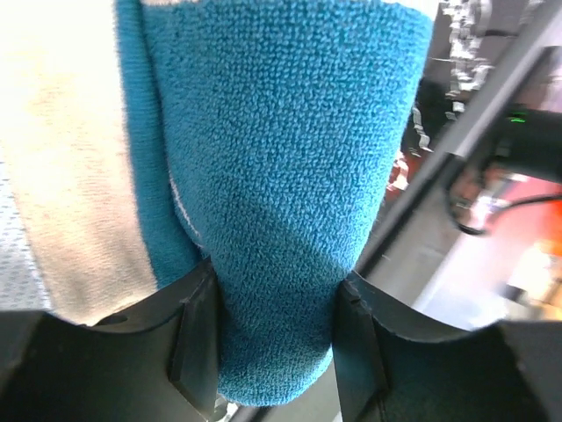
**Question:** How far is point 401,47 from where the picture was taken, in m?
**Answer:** 0.076 meters.

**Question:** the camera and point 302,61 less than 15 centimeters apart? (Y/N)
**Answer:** Y

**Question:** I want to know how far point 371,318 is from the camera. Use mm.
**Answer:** About 75 millimeters from the camera.

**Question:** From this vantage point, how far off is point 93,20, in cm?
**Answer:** Estimated at 10.1 centimeters.

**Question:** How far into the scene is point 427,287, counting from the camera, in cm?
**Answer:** 38.3 centimeters.

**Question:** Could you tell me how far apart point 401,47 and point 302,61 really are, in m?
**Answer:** ~0.023 meters

